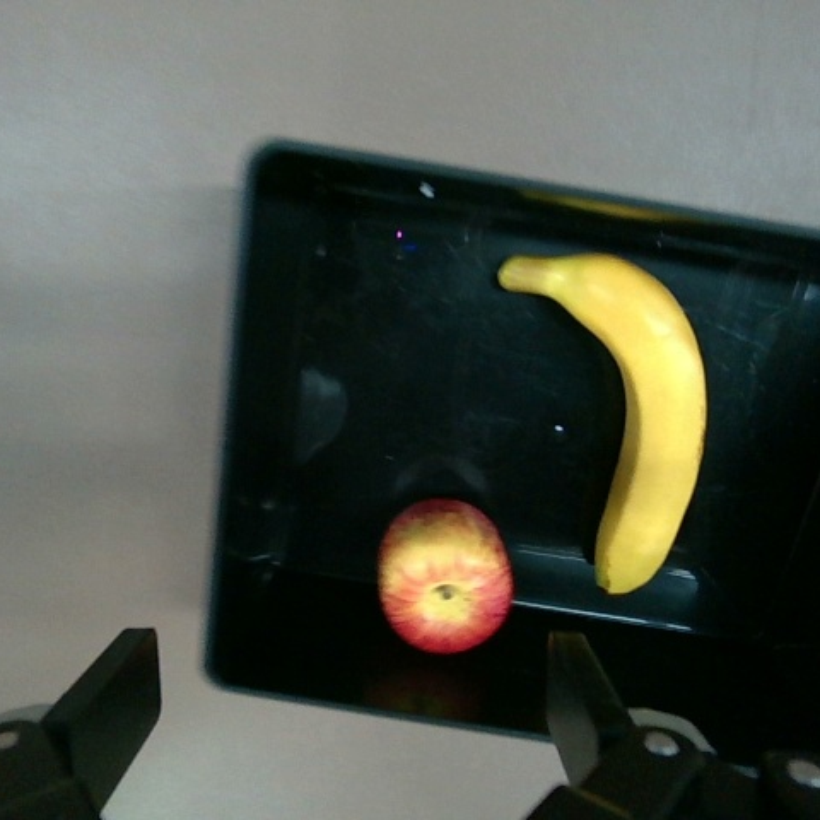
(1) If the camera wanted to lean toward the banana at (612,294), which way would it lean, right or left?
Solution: right
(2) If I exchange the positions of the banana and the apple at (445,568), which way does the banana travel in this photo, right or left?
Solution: left
